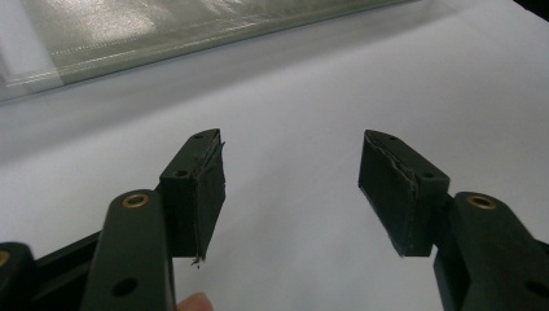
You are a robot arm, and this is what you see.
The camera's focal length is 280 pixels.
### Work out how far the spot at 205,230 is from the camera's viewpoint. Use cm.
8.5 cm.

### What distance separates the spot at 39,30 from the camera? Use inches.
7.7 in.

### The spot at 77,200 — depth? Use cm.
14.2 cm.

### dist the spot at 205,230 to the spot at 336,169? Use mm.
121 mm.

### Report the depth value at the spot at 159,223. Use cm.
6.6 cm.

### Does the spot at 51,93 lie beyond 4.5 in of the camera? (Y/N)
Y.

